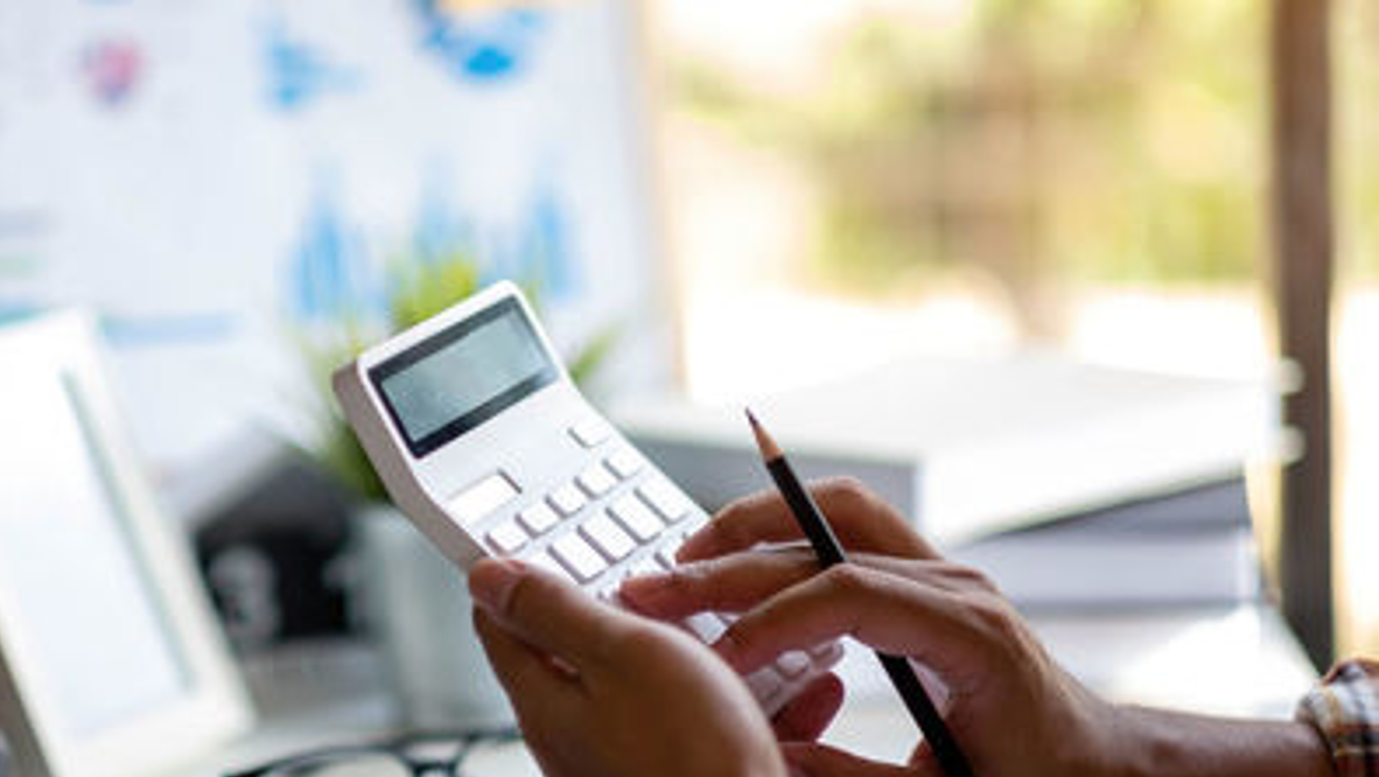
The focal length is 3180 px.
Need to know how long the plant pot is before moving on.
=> It comes to about 0.092 meters.
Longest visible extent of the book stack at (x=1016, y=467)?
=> I'd guess 0.257 meters.
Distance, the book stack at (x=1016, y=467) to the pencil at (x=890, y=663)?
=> Approximately 0.301 meters.
